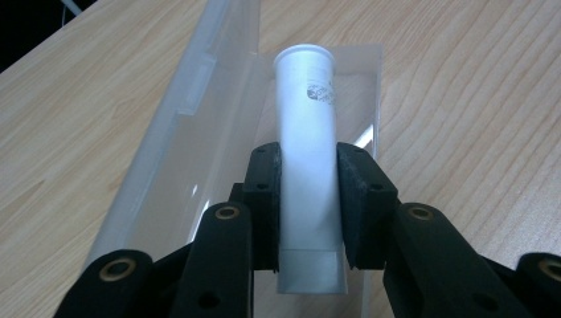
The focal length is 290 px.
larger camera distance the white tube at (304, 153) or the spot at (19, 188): spot at (19, 188)
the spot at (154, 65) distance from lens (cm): 24
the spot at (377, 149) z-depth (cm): 14
